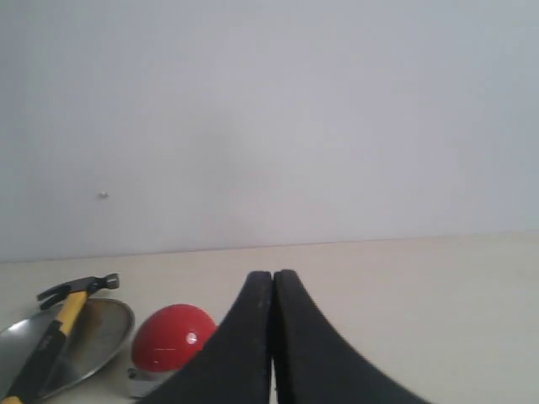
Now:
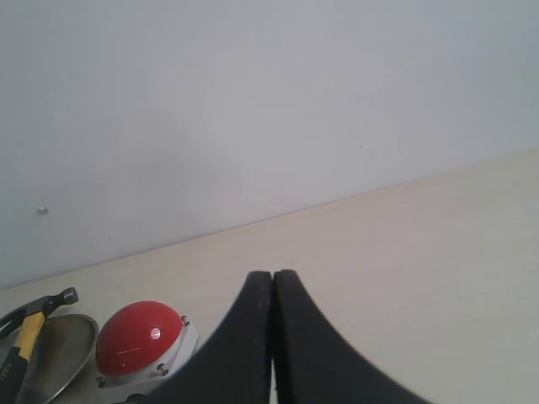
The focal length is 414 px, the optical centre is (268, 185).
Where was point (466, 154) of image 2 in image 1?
[529, 218]
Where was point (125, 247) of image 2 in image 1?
[169, 244]
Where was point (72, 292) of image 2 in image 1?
[116, 278]
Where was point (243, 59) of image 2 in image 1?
[317, 86]
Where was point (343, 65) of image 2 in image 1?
[415, 107]
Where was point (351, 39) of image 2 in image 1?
[429, 84]
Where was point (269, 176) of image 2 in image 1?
[320, 202]
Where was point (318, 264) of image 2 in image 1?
[357, 302]
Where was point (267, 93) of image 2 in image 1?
[334, 122]
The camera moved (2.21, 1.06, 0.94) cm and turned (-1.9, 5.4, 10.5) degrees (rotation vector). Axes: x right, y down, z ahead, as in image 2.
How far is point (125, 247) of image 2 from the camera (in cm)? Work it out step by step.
In image 1: (169, 244)
Lens distortion: small
With the camera's turn undone = (169, 244) rotated by (1.9, -5.4, -10.5) degrees = (139, 252)
Disparity in x = 139 − 125 = 14 px
Pixels from centre = 139 − 268 = -129 px
Depth = (focal length × move right − pixels from centre × move ahead) ÷ disparity = (414 × 2.21 − (-129) × 0.94) ÷ 14 = (914.94 − (-121.26)) ÷ 14 = 1036.2 ÷ 14 = 74.0 cm
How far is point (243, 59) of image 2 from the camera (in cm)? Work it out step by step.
In image 1: (317, 86)
Lens distortion: small
With the camera's turn undone = (317, 86) rotated by (1.9, -5.4, -10.5) degrees = (258, 68)
Disparity in x = 258 − 243 = 15 px
Pixels from centre = 258 − 268 = -10 px
Depth = (focal length × move right − pixels from centre × move ahead) ÷ disparity = (414 × 2.21 − (-10) × 0.94) ÷ 15 = (914.94 − (-9.4)) ÷ 15 = 924.34 ÷ 15 = 61.6 cm
